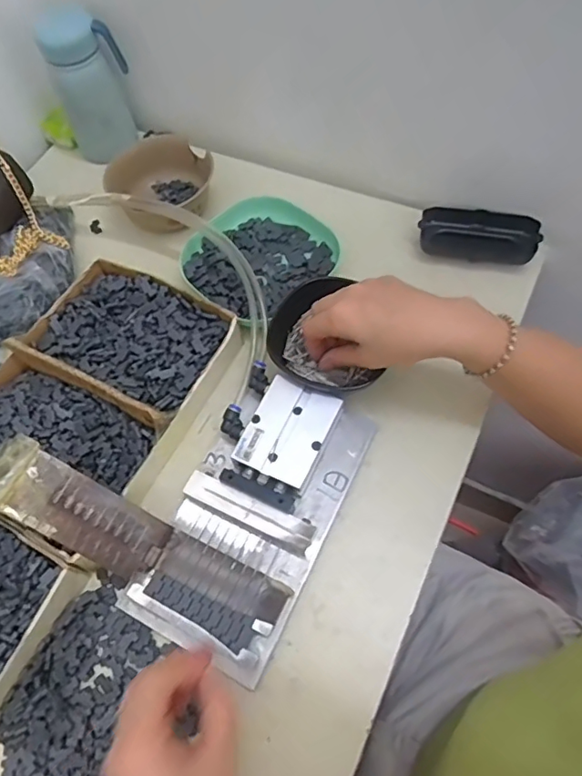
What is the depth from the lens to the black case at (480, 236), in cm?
52.7
